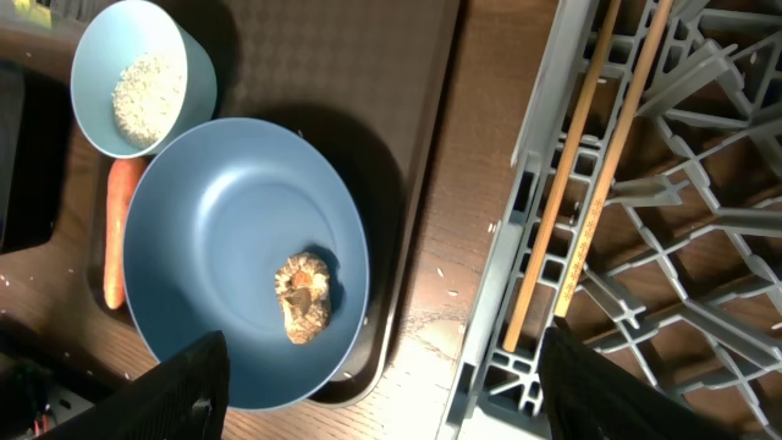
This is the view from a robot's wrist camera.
Suppose the light-blue cup moved straight down the image without any sideways drift. Would it end up in the left half of the frame?
A. no
B. yes
B
Would nudging the light-blue cup a little to the right in the camera's view make the gap between the light-blue cup and the gripper larger or smaller?
A. smaller
B. larger
A
